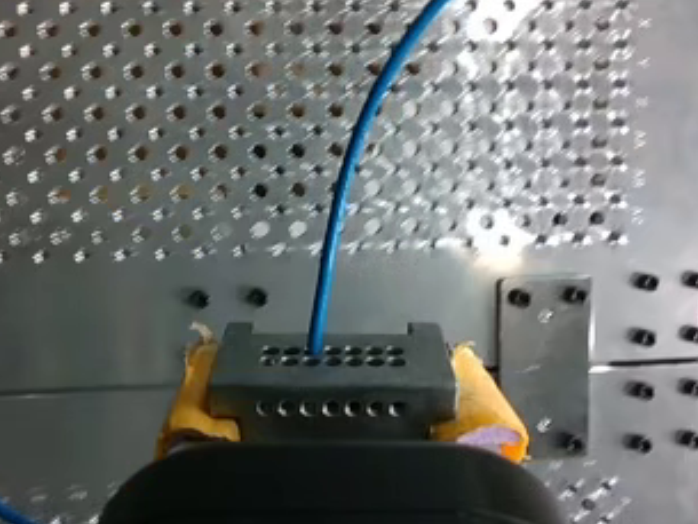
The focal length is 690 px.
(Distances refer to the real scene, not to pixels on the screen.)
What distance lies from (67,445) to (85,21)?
21.5 cm

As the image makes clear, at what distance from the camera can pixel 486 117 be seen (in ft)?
1.199

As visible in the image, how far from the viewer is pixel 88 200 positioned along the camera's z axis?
13.54 inches

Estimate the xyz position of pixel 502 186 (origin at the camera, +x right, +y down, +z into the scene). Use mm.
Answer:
(81, -40, 370)

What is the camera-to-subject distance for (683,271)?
38.7cm

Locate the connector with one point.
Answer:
(330,371)

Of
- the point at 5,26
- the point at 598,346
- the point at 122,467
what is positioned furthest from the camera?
the point at 598,346

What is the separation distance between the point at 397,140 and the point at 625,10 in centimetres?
13.7

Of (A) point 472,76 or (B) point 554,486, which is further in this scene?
(B) point 554,486

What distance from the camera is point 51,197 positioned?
344 mm

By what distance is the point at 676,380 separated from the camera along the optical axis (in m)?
0.392

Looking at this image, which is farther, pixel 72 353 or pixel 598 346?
pixel 598 346

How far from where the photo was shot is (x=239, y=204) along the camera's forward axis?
13.92 inches

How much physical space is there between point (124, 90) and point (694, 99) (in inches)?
11.71

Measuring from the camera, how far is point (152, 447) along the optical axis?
1.178ft

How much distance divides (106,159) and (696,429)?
0.353 metres

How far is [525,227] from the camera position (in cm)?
37.4

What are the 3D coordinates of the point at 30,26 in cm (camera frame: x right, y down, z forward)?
(-15.5, -11.5, 33.3)

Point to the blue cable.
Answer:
[342,191]
